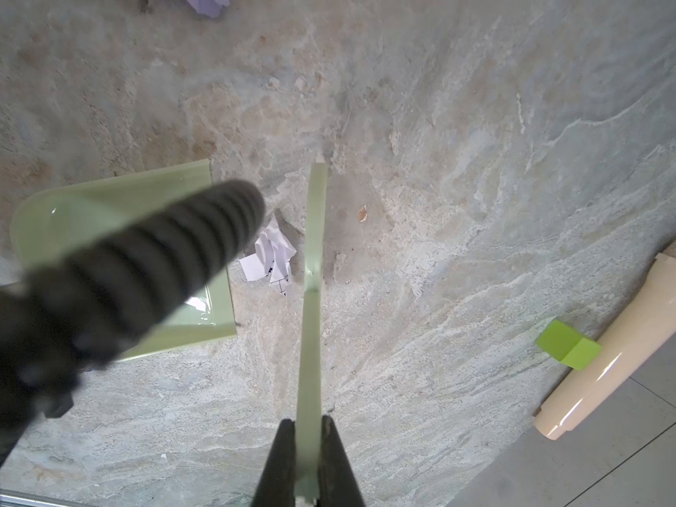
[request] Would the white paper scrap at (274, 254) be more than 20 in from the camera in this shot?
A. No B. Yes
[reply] A
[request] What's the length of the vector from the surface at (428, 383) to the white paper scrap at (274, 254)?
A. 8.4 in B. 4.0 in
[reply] A
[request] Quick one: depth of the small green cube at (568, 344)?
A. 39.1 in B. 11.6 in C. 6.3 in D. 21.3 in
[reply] B
